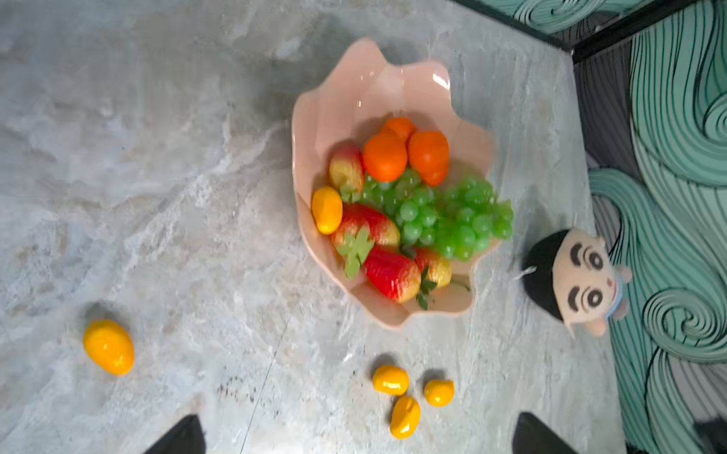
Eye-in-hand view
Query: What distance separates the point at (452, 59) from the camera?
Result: I'd say 477 mm.
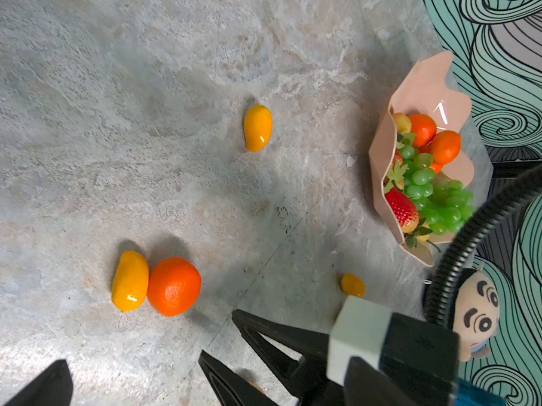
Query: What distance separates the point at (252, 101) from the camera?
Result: I'd say 282 mm.
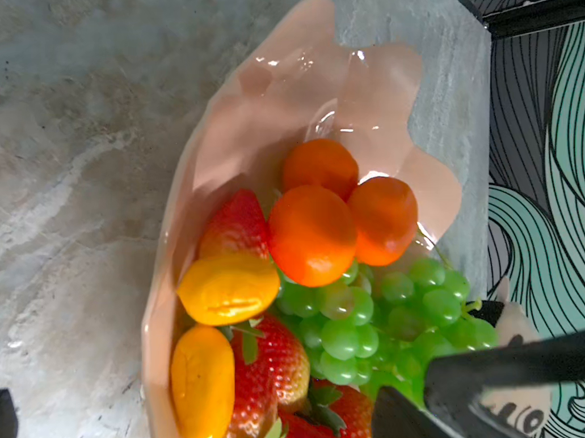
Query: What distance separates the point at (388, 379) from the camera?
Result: I'd say 236 mm.
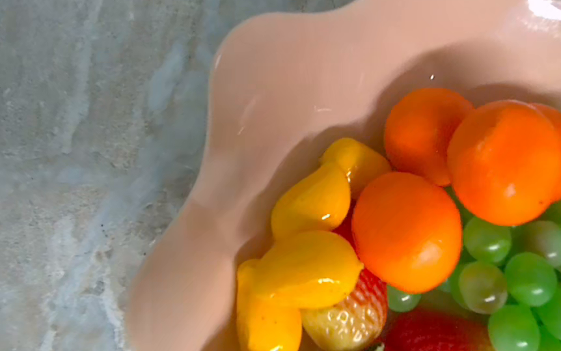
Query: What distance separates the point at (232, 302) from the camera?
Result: I'd say 185 mm.
